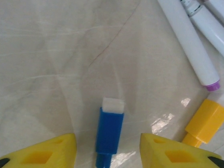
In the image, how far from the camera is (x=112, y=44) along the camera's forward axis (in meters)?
0.089

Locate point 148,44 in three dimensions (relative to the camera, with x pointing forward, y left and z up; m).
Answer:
(0.092, -0.021, 0.023)

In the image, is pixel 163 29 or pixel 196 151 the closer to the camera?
pixel 196 151

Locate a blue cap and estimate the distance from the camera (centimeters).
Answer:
[109, 135], 8.6 centimeters

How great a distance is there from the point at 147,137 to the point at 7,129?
0.259 feet

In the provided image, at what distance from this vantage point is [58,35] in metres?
0.084

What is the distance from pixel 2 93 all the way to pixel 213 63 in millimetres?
127

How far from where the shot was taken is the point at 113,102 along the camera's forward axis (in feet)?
0.298

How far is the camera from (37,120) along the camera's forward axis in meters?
0.089

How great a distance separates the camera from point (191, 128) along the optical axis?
0.099 meters

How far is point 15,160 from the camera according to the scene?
0.061 metres

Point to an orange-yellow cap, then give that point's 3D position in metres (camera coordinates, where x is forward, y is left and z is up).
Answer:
(207,122), at (0.094, -0.056, -0.023)

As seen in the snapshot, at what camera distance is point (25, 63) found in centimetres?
8.4

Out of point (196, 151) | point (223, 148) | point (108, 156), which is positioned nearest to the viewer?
point (196, 151)

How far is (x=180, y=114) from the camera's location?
4.00 inches

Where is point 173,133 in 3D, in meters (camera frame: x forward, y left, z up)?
(0.103, -0.040, -0.032)

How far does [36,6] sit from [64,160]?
7.8 cm

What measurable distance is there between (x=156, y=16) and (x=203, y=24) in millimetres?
27

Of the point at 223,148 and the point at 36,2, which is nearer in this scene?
the point at 36,2
